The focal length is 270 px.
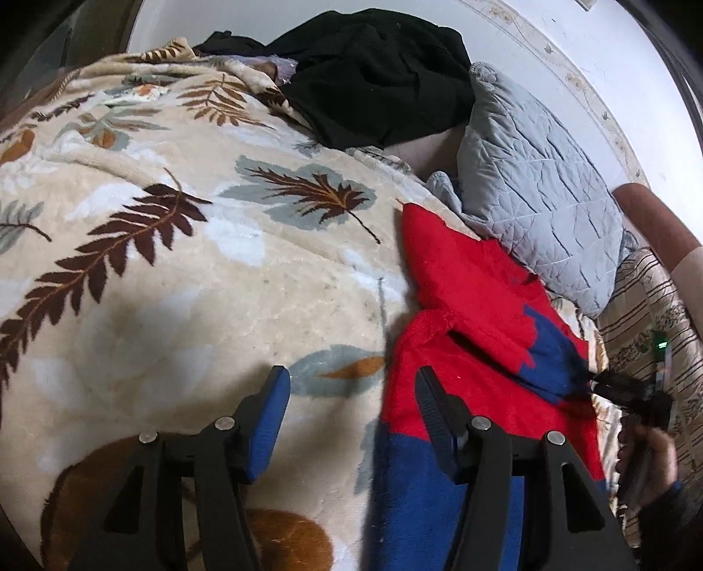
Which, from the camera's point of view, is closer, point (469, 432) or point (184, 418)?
point (469, 432)

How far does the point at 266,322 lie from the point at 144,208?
4.76 inches

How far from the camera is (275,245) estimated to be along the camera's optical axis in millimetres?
177

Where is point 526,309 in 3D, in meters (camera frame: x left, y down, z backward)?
(-0.206, 0.010, -0.267)

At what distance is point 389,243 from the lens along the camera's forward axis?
0.824 ft

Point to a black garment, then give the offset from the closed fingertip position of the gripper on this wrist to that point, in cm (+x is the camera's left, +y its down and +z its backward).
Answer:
(378, 75), offset (-4.6, -40.1, -19.1)

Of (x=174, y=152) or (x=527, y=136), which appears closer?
(x=174, y=152)

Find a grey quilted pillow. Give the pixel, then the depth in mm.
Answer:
(536, 198), 338 mm

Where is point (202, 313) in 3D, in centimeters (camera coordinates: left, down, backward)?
(7.6, 0.6, -12.5)

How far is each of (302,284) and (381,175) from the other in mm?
243

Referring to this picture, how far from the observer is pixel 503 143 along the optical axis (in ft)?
1.050

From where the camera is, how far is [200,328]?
0.393 ft

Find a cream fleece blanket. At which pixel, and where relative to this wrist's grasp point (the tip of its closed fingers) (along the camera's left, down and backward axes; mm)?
(176, 272), offset (97, -51, 2)

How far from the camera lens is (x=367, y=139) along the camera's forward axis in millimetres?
375

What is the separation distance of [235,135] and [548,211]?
483 mm

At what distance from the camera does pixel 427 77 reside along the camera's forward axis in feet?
1.119

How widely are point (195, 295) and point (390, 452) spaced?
13.4cm

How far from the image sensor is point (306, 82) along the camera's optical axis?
32.9 cm

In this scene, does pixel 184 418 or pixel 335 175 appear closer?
pixel 184 418

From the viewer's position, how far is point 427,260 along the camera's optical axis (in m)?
0.229
